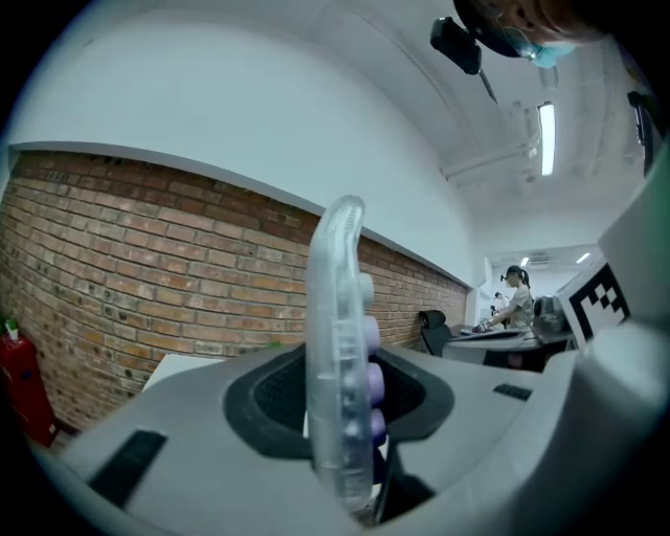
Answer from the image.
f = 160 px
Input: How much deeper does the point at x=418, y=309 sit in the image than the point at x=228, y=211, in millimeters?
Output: 747
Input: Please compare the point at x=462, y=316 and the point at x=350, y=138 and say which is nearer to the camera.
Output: point at x=350, y=138
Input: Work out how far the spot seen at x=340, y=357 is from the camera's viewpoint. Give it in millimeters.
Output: 75
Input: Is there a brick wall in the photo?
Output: Yes, a brick wall runs along the left and middle of the room.
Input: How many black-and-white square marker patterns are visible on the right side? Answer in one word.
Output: One
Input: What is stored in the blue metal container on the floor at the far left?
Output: The container there is red, not blue.
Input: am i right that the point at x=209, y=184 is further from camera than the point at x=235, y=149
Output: yes
